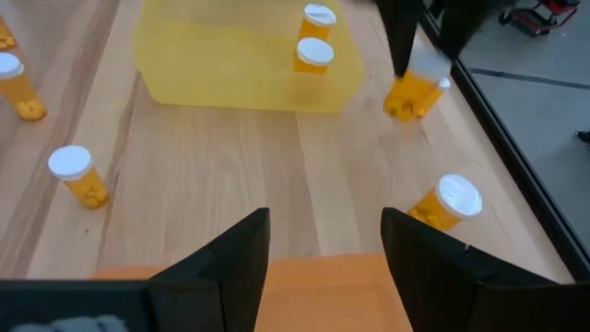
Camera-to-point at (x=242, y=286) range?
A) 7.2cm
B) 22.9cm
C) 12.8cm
A) 7.2cm

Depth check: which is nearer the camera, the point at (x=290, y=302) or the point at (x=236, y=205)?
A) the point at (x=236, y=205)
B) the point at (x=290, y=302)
B) the point at (x=290, y=302)

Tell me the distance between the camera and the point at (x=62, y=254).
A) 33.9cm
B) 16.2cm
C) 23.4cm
C) 23.4cm

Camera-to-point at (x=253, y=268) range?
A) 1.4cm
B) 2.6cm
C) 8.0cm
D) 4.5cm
C) 8.0cm

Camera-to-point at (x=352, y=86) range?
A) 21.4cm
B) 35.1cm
B) 35.1cm

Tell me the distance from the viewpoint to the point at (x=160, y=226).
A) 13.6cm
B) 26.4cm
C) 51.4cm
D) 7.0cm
B) 26.4cm

